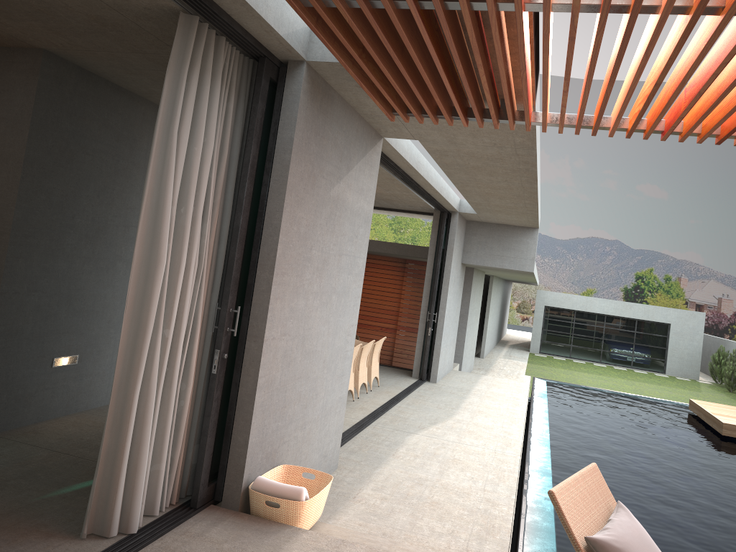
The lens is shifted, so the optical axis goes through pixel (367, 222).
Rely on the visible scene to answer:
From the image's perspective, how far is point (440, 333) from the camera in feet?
39.4

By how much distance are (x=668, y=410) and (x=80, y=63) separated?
12.3m

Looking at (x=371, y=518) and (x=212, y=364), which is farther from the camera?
(x=371, y=518)

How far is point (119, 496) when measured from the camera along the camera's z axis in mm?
3449

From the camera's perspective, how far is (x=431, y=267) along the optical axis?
12205 millimetres

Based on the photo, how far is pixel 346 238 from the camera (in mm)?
5593

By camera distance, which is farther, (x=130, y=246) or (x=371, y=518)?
(x=130, y=246)

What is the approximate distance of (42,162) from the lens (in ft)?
16.3

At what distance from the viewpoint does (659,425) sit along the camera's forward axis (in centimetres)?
1089

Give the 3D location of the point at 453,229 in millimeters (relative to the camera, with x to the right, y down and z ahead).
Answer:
(1632, 133, 12171)

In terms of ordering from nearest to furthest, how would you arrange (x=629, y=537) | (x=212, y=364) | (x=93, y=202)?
(x=629, y=537) → (x=212, y=364) → (x=93, y=202)

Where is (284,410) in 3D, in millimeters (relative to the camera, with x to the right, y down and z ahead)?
(-609, 1368, 4618)

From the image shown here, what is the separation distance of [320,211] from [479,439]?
15.2ft

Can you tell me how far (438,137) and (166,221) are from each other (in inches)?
124

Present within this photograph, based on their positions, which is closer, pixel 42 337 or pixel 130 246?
pixel 42 337

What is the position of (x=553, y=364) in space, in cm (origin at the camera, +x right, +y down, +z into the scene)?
(711, 543, 2441)

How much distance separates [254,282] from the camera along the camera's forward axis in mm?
4211

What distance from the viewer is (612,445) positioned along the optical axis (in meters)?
8.85

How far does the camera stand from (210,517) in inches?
154

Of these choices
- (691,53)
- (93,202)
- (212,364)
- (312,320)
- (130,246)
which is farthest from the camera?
(130,246)

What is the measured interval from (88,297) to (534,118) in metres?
4.09

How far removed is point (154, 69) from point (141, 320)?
2339mm

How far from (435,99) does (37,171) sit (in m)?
3.15
